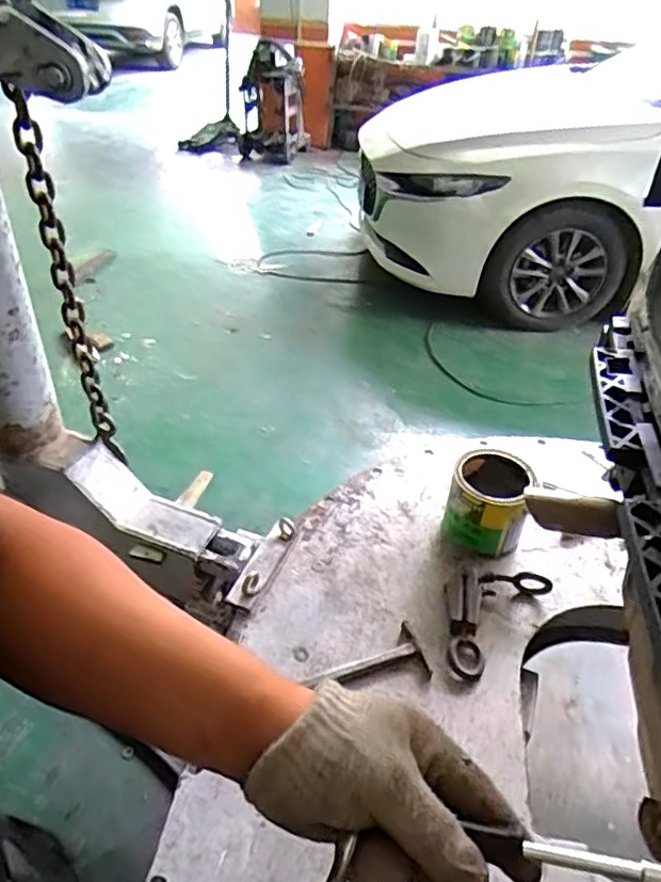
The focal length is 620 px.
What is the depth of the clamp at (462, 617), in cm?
108.7
